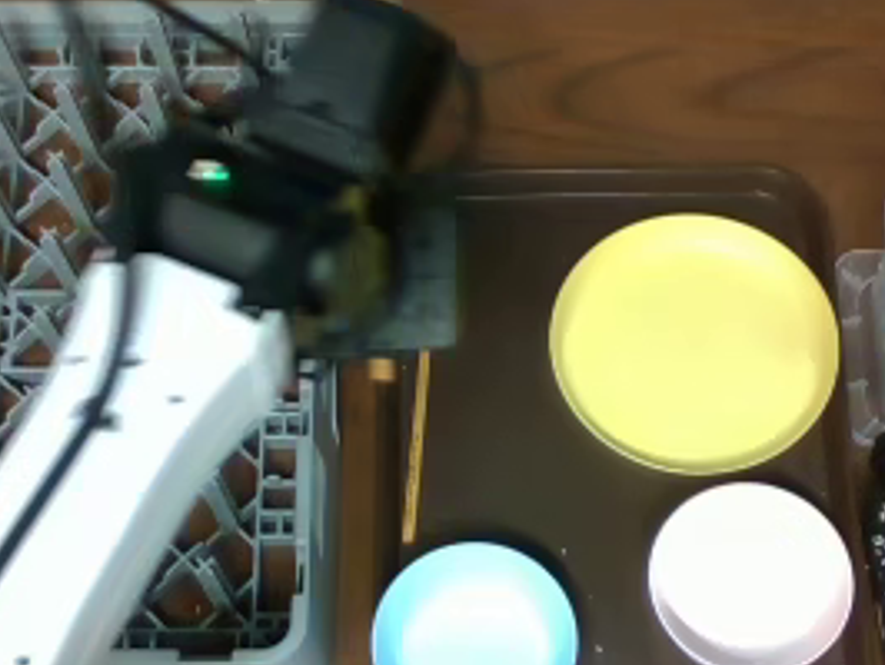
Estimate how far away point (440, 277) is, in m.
0.675
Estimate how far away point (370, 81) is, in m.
0.550
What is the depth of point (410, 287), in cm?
67.7
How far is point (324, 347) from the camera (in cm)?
68.3
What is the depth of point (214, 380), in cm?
47.9
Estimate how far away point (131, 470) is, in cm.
46.3
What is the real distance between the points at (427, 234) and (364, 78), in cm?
13.1
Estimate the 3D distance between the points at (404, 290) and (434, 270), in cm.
1.6
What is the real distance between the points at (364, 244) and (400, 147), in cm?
6.9
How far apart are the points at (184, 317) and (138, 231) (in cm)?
3.6
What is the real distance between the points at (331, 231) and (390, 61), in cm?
8.0
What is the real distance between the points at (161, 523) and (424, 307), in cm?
22.6
